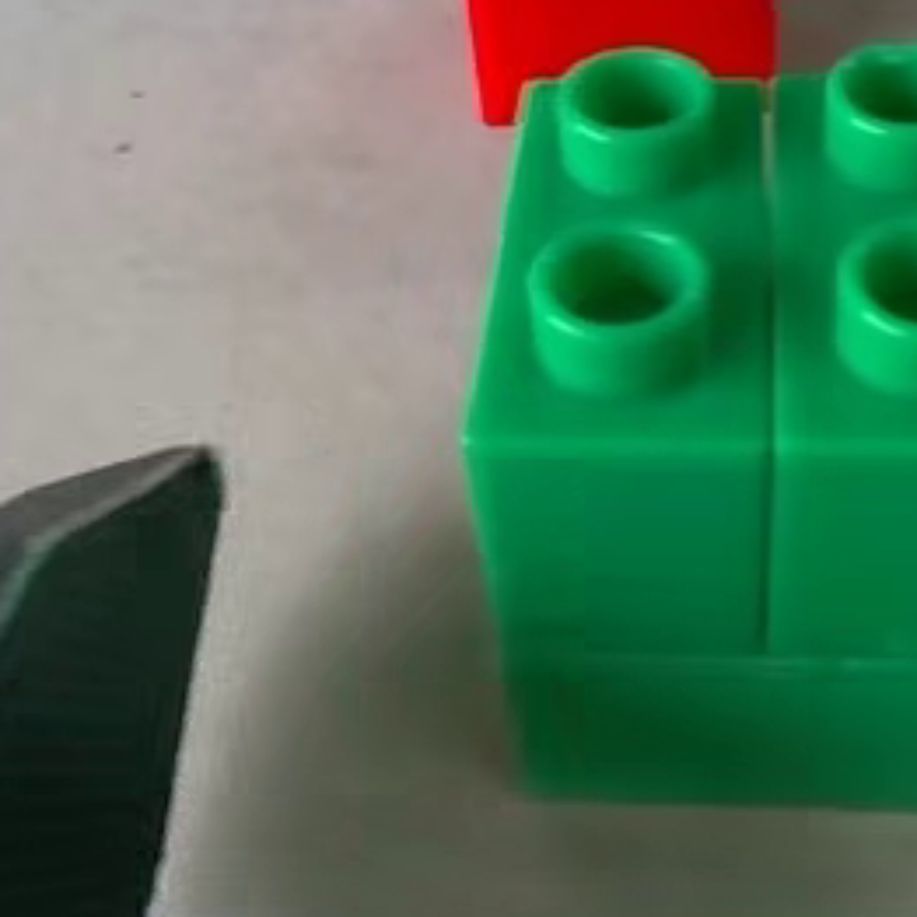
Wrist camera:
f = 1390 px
Does the green cube located at x=621, y=411 need moving right or left to be centred horizontally in the frame?
=> Left
Suppose the fingers open to 40 mm. Is the green cube located at x=621, y=411 narrow enough to slip between them?
=> Yes
